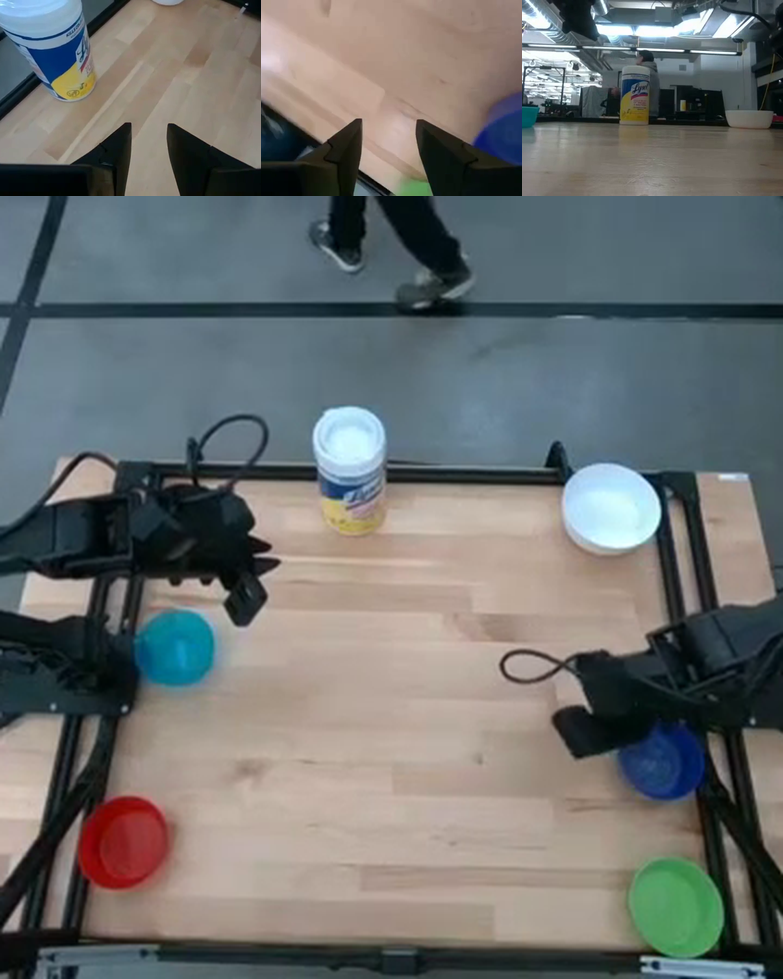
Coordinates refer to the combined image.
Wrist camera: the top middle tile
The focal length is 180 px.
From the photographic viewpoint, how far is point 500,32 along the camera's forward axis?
151 mm

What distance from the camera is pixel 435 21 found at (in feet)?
0.54

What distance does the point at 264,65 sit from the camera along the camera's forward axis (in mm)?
284

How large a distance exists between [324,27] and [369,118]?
0.13m

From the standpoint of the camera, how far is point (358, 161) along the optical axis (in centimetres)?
9.3

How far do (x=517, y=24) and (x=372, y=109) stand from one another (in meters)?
0.17

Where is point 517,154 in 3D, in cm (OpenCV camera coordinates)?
(13.2, 6.0, 19.8)

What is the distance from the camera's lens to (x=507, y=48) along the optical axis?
155 millimetres

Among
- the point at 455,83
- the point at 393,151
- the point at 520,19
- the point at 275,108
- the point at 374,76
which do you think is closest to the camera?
the point at 520,19

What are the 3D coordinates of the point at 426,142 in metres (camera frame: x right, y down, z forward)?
(0.018, 0.023, 0.092)

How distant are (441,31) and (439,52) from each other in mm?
19

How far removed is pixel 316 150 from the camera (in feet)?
0.21

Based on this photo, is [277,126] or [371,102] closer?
[371,102]

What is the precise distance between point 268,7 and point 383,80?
0.615 feet

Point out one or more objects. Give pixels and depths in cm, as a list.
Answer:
- dark blue bowl (519, 128): 18.3 cm

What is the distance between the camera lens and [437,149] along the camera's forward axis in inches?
3.18

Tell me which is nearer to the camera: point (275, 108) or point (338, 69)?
point (338, 69)

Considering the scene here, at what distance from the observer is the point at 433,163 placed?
8.4 cm
